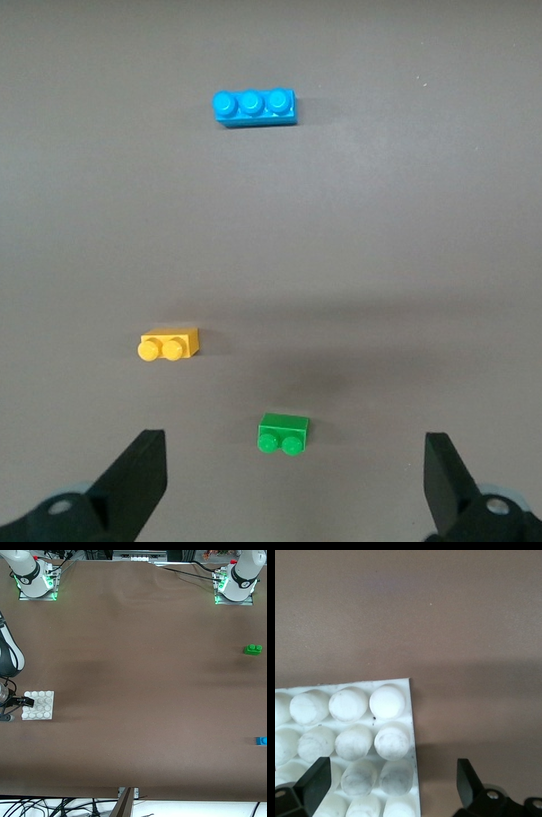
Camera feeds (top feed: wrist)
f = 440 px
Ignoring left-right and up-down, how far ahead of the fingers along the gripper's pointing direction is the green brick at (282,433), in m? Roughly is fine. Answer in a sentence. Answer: The forward distance from the fingertips along the tool axis to the green brick at (282,433) is 0.39m.
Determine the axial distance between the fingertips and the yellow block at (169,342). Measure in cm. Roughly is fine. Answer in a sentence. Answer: In the pointing direction, the distance still to close between the jaws and the yellow block at (169,342) is 38cm.
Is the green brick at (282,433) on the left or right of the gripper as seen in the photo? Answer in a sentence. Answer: Horizontally, the green brick at (282,433) is offset from the gripper to the left.
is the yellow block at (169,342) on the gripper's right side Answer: no
